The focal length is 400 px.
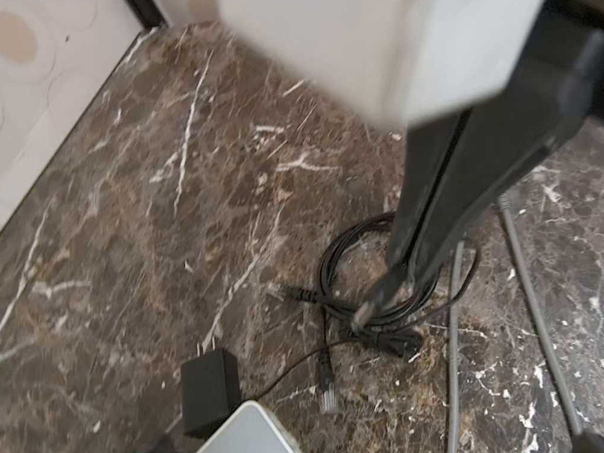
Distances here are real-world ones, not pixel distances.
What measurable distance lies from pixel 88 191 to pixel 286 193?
0.253 metres

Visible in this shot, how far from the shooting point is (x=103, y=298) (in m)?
0.424

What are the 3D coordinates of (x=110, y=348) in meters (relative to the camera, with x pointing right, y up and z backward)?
(-0.163, -0.100, -0.389)

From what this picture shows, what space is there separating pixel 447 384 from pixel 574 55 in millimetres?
238

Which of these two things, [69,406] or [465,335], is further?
[69,406]

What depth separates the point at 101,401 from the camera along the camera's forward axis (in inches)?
14.30

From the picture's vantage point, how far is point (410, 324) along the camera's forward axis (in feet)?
0.973

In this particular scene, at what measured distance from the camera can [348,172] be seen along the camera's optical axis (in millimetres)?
403

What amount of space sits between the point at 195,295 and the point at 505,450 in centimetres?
28.0

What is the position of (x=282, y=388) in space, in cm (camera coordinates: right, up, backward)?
(-1.2, -11.5, -31.3)

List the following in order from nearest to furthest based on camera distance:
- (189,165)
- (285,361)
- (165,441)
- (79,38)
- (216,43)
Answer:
(165,441) < (285,361) < (189,165) < (216,43) < (79,38)

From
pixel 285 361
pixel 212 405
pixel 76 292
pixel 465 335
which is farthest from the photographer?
pixel 76 292

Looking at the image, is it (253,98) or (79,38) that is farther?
(79,38)

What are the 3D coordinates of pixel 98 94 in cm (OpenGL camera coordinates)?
(-28.4, 17.8, -64.3)

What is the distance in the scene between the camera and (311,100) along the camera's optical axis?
480 mm

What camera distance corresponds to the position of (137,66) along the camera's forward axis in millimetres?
653

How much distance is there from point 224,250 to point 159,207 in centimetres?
10.7

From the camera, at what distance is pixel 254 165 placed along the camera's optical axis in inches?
17.88

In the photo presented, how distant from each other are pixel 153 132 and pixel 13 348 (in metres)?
0.261

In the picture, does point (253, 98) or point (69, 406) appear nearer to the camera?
point (69, 406)

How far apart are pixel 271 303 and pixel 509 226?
8.27 inches

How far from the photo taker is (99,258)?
0.456 m

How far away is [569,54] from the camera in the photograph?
81 mm
